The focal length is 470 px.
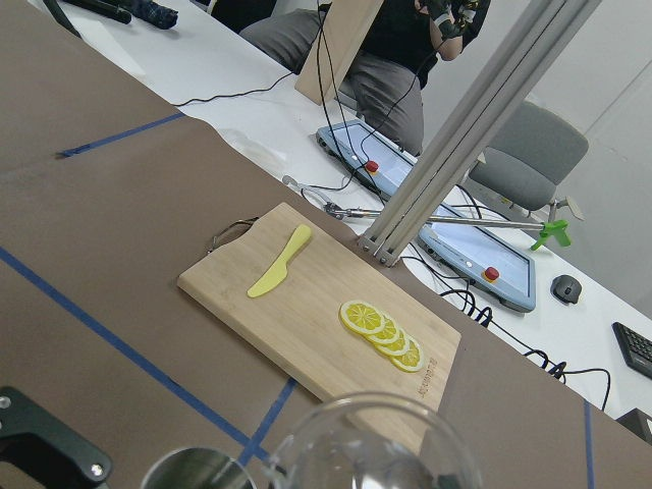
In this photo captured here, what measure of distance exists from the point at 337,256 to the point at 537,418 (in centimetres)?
35.9

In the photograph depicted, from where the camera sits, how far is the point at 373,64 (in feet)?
5.158

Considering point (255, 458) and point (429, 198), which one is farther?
point (429, 198)

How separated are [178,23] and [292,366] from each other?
115.0 cm

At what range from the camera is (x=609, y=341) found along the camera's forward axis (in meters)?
1.133

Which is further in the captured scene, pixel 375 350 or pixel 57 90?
pixel 57 90

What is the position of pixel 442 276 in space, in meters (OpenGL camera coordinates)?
(0.236, -0.069, -0.965)

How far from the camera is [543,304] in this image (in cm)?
111.3

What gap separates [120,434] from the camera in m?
0.400

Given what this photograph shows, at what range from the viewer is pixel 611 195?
2.374m

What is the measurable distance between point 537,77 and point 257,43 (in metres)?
1.111

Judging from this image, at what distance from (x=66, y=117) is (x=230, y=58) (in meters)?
0.730

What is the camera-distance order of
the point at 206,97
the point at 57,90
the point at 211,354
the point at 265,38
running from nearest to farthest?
the point at 211,354 < the point at 57,90 < the point at 206,97 < the point at 265,38

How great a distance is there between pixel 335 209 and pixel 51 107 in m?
0.525

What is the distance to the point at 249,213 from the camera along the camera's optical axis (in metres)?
0.686

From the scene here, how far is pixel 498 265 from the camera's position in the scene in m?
1.087

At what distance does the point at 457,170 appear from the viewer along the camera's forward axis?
0.632 metres

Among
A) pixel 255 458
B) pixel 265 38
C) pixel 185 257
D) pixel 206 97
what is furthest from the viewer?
pixel 265 38

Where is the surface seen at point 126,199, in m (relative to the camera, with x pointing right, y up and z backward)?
(-0.253, 0.055, -0.596)

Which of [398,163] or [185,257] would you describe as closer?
[185,257]

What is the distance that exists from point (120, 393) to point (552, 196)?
7.413ft

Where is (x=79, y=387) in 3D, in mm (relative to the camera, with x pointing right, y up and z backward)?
(-216, -127, -411)

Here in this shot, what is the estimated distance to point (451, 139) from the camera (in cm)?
61.6
